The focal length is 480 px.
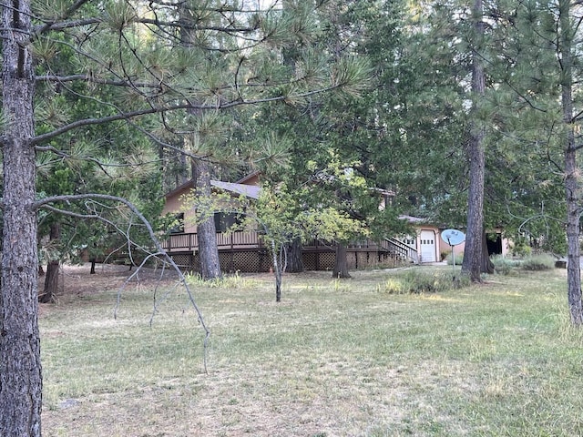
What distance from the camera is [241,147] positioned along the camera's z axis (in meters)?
3.40

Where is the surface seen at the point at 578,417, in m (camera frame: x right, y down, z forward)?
(1.97, 1.36, 3.30)

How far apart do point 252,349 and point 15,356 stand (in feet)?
11.9

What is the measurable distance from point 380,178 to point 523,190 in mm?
4873

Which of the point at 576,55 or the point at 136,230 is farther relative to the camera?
the point at 136,230

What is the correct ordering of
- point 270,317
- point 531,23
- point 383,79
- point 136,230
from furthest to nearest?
point 383,79
point 136,230
point 270,317
point 531,23

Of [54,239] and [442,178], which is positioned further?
[442,178]

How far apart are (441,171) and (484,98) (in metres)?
7.98

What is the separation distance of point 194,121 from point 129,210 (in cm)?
106

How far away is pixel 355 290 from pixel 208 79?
10350 mm

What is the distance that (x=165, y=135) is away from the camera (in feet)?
12.0

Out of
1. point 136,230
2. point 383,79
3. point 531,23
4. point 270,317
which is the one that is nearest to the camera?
point 531,23

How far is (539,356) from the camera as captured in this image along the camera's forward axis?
4.95m

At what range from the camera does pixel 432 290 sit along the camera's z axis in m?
12.1

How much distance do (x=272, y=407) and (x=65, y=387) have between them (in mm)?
2162

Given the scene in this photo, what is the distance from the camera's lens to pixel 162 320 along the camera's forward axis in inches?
335

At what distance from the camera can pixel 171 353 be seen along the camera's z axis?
19.3 feet

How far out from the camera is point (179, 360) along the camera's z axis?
17.9 feet

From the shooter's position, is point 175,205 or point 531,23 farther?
point 175,205

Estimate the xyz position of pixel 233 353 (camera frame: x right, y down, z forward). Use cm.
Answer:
(-69, 161, 573)

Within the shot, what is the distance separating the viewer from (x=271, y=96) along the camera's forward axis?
10.8 ft

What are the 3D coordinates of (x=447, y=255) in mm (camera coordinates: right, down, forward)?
(9035, 2134, 27828)

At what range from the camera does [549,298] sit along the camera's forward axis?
10117 mm
